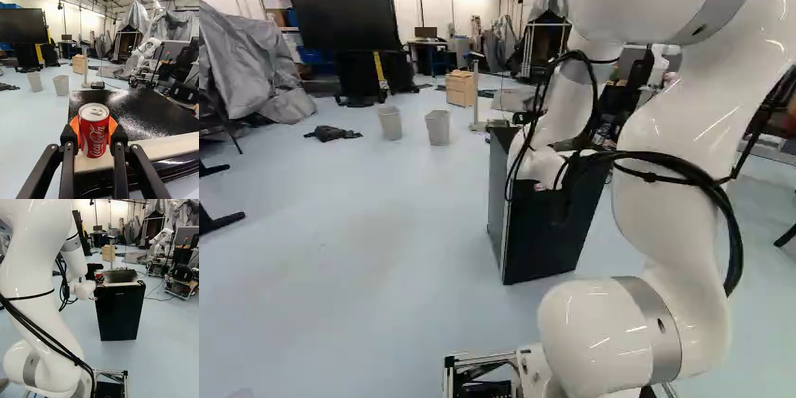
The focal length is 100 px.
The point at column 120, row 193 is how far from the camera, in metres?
roughly 0.076 m
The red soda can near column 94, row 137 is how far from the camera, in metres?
roughly 0.181 m
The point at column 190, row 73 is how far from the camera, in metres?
roughly 1.487 m
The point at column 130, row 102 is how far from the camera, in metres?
roughly 0.461 m
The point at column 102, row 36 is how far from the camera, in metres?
roughly 7.463 m
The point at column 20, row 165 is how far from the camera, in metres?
roughly 0.859 m
